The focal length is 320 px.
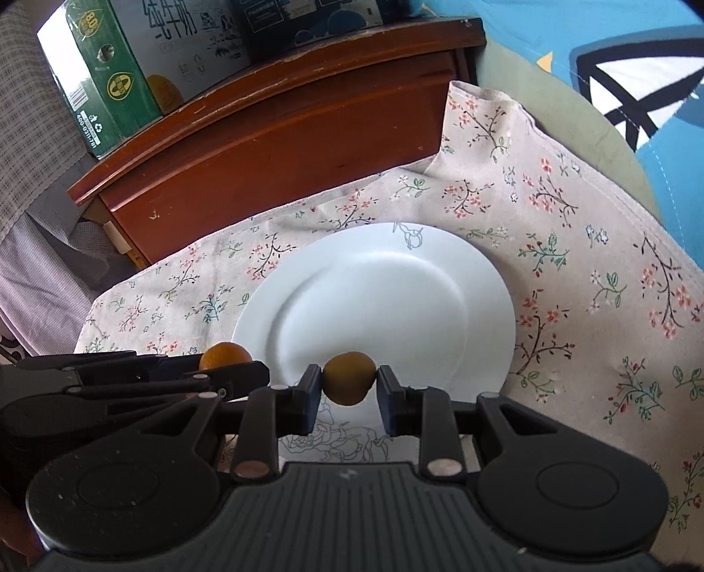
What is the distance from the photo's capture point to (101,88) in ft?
0.683

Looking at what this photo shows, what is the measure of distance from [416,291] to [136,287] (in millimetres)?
366

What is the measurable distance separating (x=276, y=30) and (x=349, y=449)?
571 millimetres

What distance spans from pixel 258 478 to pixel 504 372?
15.8cm

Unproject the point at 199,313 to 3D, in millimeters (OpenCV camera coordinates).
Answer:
(-148, 17, 304)

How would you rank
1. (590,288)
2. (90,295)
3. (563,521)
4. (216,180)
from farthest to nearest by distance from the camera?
(90,295)
(216,180)
(590,288)
(563,521)

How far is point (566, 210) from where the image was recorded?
18.7 centimetres

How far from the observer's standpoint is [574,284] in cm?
19.6

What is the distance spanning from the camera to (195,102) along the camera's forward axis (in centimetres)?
24.3

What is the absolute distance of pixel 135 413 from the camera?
0.307 ft

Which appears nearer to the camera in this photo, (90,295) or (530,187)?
(530,187)

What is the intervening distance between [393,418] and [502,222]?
22.7 cm

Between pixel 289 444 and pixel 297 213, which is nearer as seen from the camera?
pixel 289 444

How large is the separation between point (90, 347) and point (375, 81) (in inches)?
18.40

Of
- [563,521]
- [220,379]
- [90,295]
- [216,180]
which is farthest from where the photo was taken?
[90,295]

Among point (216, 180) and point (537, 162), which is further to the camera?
point (216, 180)

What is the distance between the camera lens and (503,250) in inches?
9.24

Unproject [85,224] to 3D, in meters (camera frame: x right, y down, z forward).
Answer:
(-0.496, -0.135, 0.461)

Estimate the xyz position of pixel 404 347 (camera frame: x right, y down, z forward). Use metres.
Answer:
(0.037, 0.034, 0.211)

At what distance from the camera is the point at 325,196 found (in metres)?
0.353

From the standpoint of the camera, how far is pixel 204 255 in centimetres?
35.8

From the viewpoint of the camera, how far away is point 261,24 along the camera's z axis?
1.259ft

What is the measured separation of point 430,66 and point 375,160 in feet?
0.394
